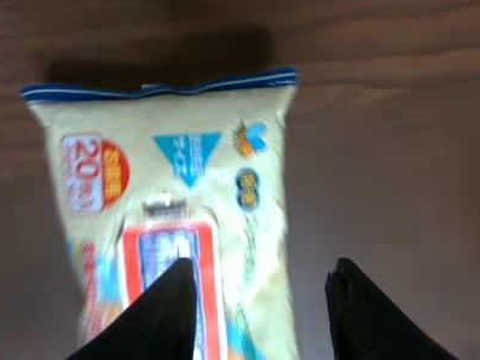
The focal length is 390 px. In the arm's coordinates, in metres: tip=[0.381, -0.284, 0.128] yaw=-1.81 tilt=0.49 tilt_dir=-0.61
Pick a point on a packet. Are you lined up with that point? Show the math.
Packet: pixel (166, 152)
Going straight down, the gripper lands at: (220, 215)
Offset right in the picture ≈ -0.026 m
Offset up in the picture ≈ 0.029 m
Picture right, in the arm's axes = (cos(yaw), sin(yaw)) = (cos(-1.81), sin(-1.81)) = (-0.237, -0.972)
Picture up, in the arm's axes = (-sin(yaw), cos(yaw)) = (0.972, -0.237)
Move = offset right * picture right + offset up * picture up = -0.026 * (-0.237, -0.972) + 0.029 * (0.972, -0.237) = (0.034, 0.018) m
Target = tip + move = (0.381, -0.284) + (0.034, 0.018) = (0.415, -0.266) m
Length of the move = sqrt(0.034^2 + 0.018^2) = 0.038 m
Lined up (within 0.02 m)? 0.038 >= 0.02, so no
